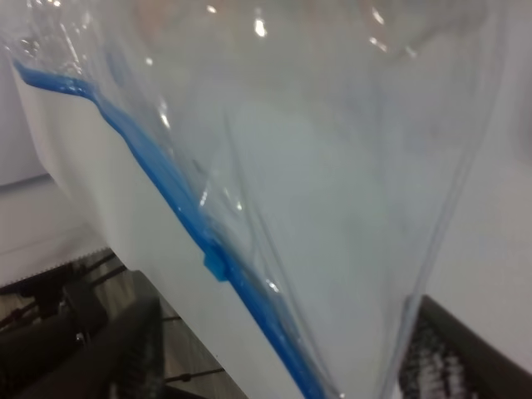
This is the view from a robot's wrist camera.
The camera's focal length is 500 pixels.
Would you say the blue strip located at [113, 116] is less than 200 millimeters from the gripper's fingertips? no
